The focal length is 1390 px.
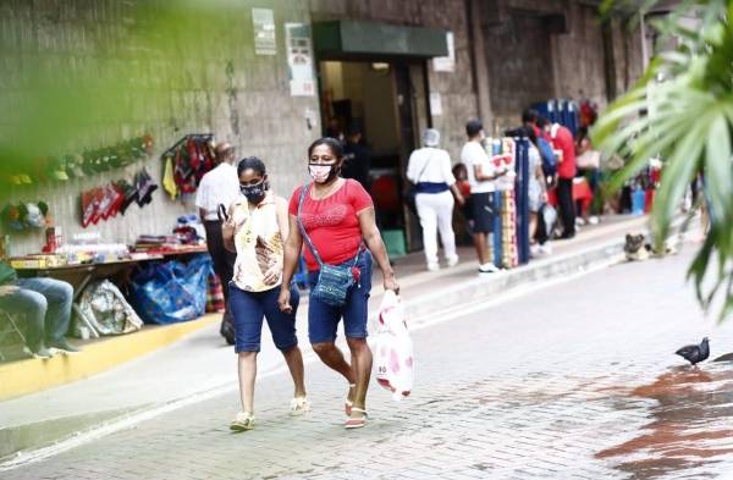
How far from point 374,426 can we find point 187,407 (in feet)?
7.16

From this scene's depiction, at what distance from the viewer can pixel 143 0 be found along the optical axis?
151 cm

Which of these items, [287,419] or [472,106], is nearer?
[287,419]

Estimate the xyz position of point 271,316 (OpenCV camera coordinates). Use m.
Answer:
(-0.60, 0.49, 8.84)

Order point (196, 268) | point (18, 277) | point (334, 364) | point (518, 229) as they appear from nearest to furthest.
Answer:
point (334, 364) < point (18, 277) < point (196, 268) < point (518, 229)

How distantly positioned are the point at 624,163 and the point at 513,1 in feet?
71.6

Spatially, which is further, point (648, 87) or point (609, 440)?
point (609, 440)

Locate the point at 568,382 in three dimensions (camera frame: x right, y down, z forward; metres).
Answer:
(1.34, 0.95, 9.19)

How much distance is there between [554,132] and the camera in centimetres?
2116

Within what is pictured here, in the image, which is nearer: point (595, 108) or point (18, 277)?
point (18, 277)

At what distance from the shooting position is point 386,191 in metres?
20.4

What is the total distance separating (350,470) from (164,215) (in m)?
7.83

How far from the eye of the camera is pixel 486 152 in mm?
16672

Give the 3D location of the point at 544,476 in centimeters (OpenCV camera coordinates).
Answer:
(84, 112, 653)

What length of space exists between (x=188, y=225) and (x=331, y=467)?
751cm

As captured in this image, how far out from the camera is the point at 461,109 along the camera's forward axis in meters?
21.7

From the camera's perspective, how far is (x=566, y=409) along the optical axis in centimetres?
823

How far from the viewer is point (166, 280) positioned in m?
13.5

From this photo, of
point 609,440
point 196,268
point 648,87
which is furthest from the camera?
point 196,268

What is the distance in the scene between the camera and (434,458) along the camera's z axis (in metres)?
7.21

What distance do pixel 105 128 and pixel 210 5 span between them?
0.75 ft

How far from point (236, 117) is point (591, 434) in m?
9.10

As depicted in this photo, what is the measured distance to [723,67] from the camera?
211 cm
